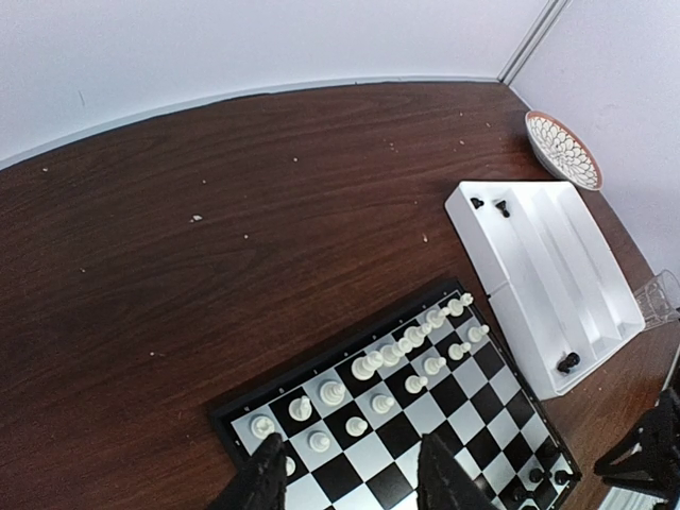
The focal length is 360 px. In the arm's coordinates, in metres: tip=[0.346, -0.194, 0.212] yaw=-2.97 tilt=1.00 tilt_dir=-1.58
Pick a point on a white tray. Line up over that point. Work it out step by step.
White tray: pixel (560, 296)
Where the gripper would land: (284, 456)
Offset right in the image ≈ 0.328 m
Offset up in the image ≈ 0.177 m
Image right, in the arm's axes = (cos(yaw), sin(yaw)) = (cos(-2.97), sin(-2.97)) = (-0.985, -0.171)
Image up, in the arm's axes = (-sin(yaw), cos(yaw)) = (0.171, -0.985)
Move = offset right × image right + offset up × image up = 0.328 × (-0.985, -0.171) + 0.177 × (0.171, -0.985) = (-0.293, -0.230) m
Target = tip + move = (0.346, -0.194) + (-0.293, -0.230) = (0.053, -0.424) m
Distance to move = √((-0.293)² + (-0.230)²) = 0.372 m
Lined up before moving (within 0.02 m)? 0.372 ≥ 0.02, so no
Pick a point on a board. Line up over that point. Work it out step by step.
Board: pixel (478, 404)
Where the gripper would land: (284, 456)
Offset right in the image ≈ 0.177 m
Offset up in the image ≈ 0.047 m
Image right, in the arm's axes = (cos(yaw), sin(yaw)) = (cos(-2.97), sin(-2.97)) = (-0.985, -0.171)
Image up, in the arm's axes = (-sin(yaw), cos(yaw)) = (0.171, -0.985)
Move = offset right × image right + offset up × image up = 0.177 × (-0.985, -0.171) + 0.047 × (0.171, -0.985) = (-0.166, -0.077) m
Target = tip + move = (0.346, -0.194) + (-0.166, -0.077) = (0.180, -0.271) m
Distance to move = √((-0.166)² + (-0.077)²) = 0.183 m
Lined up before moving (within 0.02 m)? 0.183 ≥ 0.02, so no
